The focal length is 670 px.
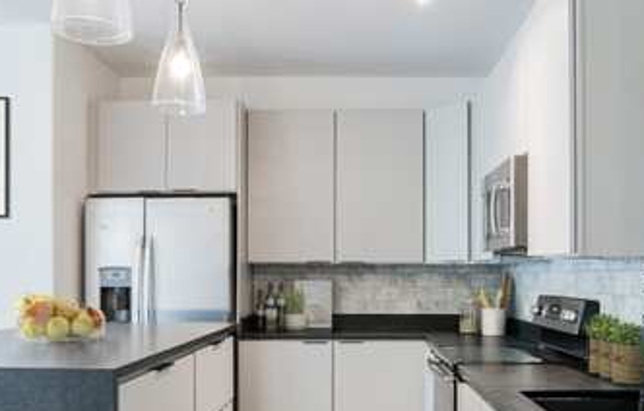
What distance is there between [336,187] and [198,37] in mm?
1223

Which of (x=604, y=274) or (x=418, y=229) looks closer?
(x=604, y=274)

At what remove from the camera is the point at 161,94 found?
2.58 metres

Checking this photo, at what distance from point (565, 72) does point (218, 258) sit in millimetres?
2335

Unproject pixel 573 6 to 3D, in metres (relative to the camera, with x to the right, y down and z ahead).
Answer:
(0.78, -0.61, 2.12)

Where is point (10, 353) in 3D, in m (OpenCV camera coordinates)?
(-0.88, 0.42, 1.88)

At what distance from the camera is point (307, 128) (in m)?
4.42

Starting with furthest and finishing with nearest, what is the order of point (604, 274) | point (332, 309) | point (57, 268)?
1. point (332, 309)
2. point (57, 268)
3. point (604, 274)

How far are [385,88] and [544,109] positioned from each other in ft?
7.79

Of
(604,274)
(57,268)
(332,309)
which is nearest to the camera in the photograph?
(604,274)

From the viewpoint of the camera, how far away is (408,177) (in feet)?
14.3

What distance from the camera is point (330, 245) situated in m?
4.33

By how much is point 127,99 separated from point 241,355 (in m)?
1.90

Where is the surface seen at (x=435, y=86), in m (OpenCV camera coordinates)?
(0.78, -0.81, 4.69)

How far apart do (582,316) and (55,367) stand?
219 centimetres

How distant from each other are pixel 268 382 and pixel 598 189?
100 inches

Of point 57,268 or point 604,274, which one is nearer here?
point 604,274

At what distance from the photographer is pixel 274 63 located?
173 inches

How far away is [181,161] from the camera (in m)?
4.15

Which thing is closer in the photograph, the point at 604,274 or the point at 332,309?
the point at 604,274

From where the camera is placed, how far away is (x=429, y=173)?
432 cm

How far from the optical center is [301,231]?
436 cm

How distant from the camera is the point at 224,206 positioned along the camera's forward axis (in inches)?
155
